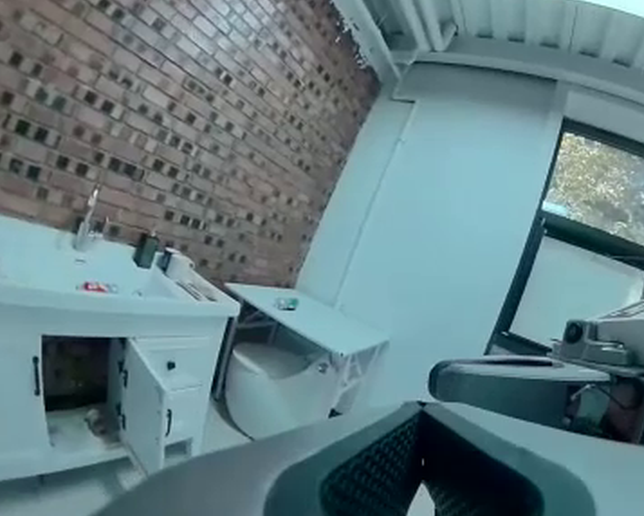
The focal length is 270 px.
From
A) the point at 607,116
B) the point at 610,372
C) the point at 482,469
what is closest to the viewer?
the point at 482,469

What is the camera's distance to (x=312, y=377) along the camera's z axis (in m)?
1.303

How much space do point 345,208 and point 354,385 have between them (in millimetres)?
1178

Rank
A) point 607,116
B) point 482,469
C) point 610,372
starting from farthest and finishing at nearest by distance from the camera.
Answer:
point 607,116 → point 610,372 → point 482,469

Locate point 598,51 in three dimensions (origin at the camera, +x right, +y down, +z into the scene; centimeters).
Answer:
(164.3, -148.6, 92.0)

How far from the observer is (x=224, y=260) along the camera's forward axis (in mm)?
1584

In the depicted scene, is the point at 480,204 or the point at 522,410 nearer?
the point at 522,410

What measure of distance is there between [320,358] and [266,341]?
69.2 centimetres

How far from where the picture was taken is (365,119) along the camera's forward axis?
6.666 feet

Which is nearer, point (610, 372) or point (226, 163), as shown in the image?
point (610, 372)

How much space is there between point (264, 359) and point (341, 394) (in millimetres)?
450

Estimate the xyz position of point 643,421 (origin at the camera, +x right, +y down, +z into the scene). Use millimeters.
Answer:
(169, 96, 64)

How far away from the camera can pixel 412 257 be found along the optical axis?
5.140ft

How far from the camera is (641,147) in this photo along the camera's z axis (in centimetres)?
96.8

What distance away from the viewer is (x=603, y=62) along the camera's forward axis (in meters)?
0.921

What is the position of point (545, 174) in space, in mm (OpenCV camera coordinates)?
(1248, -530, 1174)

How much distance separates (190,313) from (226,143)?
847 mm

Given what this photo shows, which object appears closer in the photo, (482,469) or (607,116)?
(482,469)

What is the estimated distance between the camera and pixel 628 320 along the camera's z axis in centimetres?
9.6

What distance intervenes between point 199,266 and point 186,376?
0.614 meters

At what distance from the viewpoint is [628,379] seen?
0.076 metres

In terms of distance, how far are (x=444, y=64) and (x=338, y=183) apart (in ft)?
4.204

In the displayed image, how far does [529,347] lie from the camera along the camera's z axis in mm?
1247
